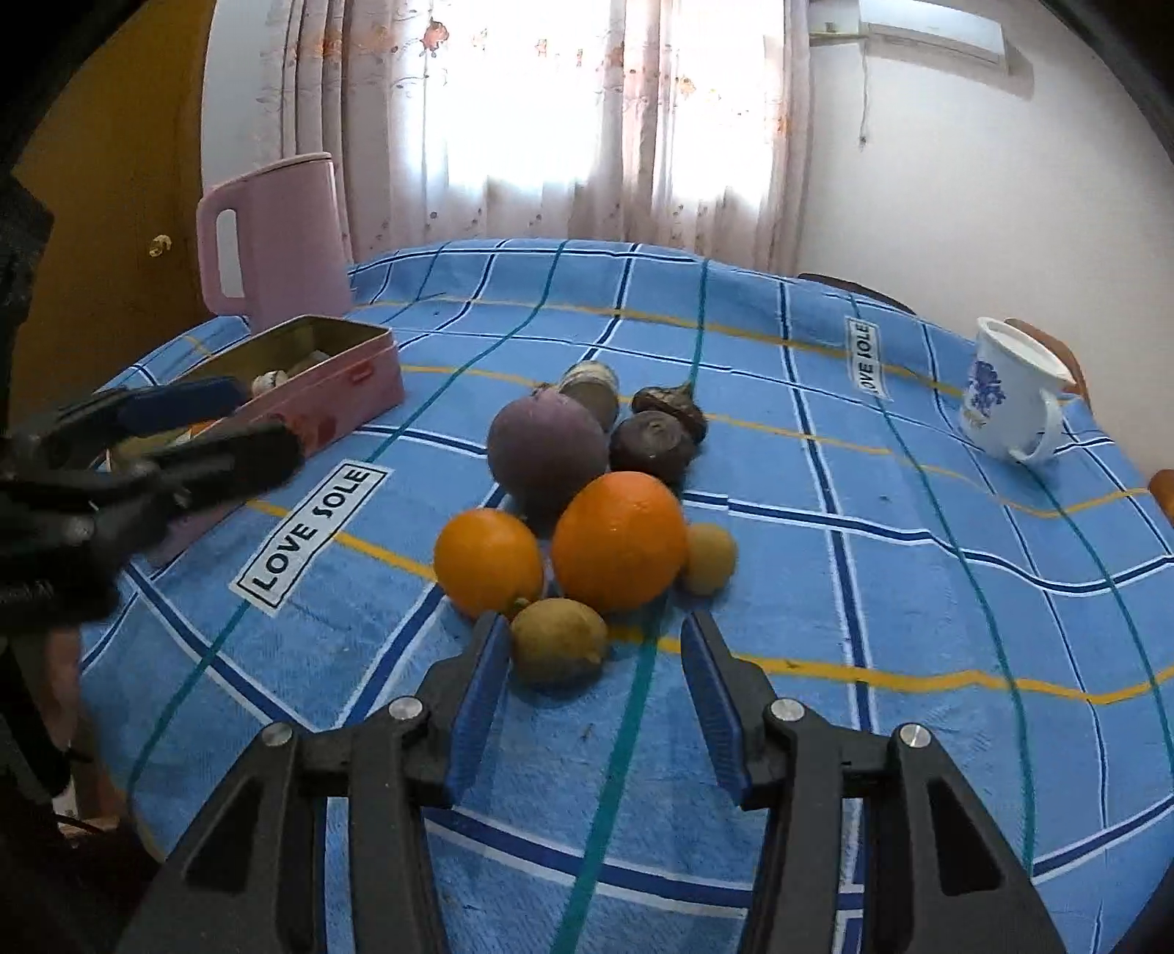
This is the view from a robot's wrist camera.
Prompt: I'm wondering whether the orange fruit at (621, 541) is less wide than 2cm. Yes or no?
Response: no

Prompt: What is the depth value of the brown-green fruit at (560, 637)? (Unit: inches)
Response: 4.8in

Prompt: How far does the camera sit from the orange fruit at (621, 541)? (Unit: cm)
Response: 13.4cm

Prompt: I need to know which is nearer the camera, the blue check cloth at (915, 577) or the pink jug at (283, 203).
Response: the blue check cloth

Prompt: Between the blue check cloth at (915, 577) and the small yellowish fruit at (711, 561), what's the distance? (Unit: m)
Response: 0.100m

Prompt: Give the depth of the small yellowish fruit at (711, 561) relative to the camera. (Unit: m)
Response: 0.152m

